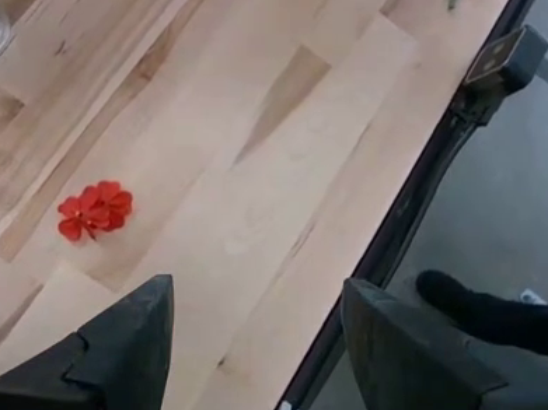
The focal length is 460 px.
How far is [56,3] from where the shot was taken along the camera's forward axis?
12.92 inches

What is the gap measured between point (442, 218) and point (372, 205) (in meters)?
1.067

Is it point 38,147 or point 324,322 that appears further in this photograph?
point 324,322

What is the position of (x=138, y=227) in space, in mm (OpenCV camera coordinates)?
(-99, 16, 319)

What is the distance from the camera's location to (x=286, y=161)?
36.0 centimetres

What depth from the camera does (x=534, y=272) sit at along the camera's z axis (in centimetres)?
141.9

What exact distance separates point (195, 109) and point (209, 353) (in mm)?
182

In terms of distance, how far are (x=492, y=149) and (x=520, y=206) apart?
192 mm

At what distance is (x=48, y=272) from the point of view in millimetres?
296

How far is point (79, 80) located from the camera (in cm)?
32.4

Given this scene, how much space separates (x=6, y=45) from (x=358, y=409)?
1.168m

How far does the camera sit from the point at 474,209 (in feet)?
4.591

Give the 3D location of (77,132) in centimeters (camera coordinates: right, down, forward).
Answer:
(-14.3, -5.3, 31.7)

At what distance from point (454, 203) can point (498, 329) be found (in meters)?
0.414

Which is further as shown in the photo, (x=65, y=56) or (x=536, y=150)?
(x=536, y=150)

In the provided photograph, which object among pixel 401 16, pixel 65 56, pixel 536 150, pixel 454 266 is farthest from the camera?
pixel 536 150

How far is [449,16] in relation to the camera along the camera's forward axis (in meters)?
0.426

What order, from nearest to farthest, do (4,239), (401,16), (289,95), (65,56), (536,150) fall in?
(4,239) → (65,56) → (289,95) → (401,16) → (536,150)

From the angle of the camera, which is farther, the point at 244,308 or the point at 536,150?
the point at 536,150

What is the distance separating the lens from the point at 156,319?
3.46 inches

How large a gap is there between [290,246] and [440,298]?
3.391 ft

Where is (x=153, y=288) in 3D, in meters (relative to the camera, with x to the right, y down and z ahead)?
(-0.026, 0.018, 0.094)

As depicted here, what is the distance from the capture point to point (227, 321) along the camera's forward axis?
326 mm
